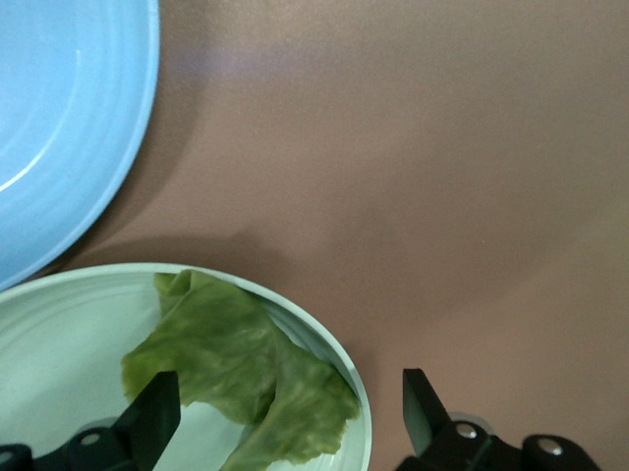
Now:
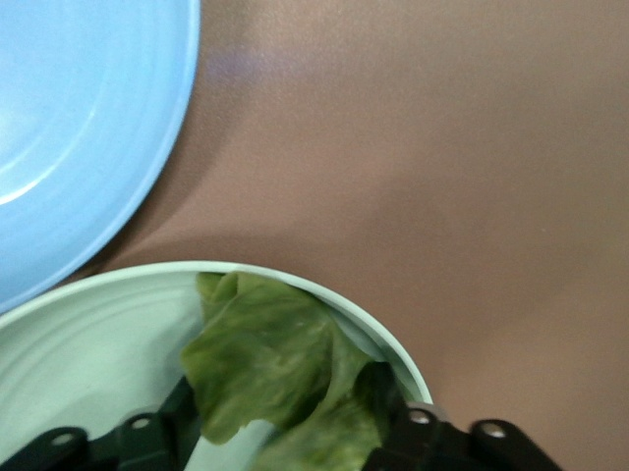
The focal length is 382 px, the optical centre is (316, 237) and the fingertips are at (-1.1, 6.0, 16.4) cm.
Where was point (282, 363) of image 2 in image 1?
[226, 363]
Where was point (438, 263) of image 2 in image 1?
[384, 267]
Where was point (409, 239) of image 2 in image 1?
[357, 246]
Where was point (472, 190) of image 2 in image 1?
[417, 204]
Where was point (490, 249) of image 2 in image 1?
[433, 256]
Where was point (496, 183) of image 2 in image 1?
[441, 197]
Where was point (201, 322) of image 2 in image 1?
[160, 312]
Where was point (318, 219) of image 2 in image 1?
[274, 225]
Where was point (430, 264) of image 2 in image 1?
[377, 268]
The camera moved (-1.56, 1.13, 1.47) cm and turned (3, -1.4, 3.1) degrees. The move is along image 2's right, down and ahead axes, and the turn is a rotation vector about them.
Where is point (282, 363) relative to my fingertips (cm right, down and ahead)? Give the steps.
Match in image 1: (226, 363)
Lens distortion: small
Without the rotation = (226, 363) rotated by (-3, 1.4, -3.1) degrees = (242, 389)
Disparity in x = 242 − 282 = -40 px
Pixels from centre = 242 − 316 = -74 px
Depth = (focal length × move right − pixels from centre × move ahead) ÷ disparity = (382 × (-1.56) − (-74) × 1.47) ÷ (-40) = (-595.92 − (-108.78)) ÷ (-40) = -487.14 ÷ (-40) = 12.2 cm
Right of the camera = (x − centre x) × depth ÷ focal length = (282 − 316) × 12.2 ÷ 382 = -1.1 cm
Down from the camera = (y − centre y) × depth ÷ focal length = (363 − 237) × 12.2 ÷ 382 = 4.0 cm
From the fingertips = (right, down, depth) − fingertips = (-1.1, 4.0, 12.2) − (-1.1, 6.0, 16.4) = (0.0, -2.0, -4.2) cm
Would the fingertips close on that exact spot? no
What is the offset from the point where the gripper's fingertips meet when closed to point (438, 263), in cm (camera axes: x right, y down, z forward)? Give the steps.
Match in image 1: (384, 267)
Lens distortion: small
Without the rotation = (384, 267) rotated by (-3, 1.4, -3.1) degrees = (396, 283)
Disparity in x = 396 − 438 = -42 px
Pixels from centre = 396 − 316 = 80 px
Depth = (focal length × move right − pixels from centre × move ahead) ÷ disparity = (382 × (-1.56) − 80 × 1.47) ÷ (-42) = (-595.92 − 117.6) ÷ (-42) = -713.52 ÷ (-42) = 17.0 cm
Right of the camera = (x − centre x) × depth ÷ focal length = (438 − 316) × 17.0 ÷ 382 = 5.4 cm
Down from the camera = (y − centre y) × depth ÷ focal length = (263 − 237) × 17.0 ÷ 382 = 1.2 cm
From the fingertips = (right, down, depth) − fingertips = (5.4, 1.2, 17.0) − (-1.1, 6.0, 16.4) = (6.5, -4.8, 0.6) cm
Would the fingertips close on that exact spot? no
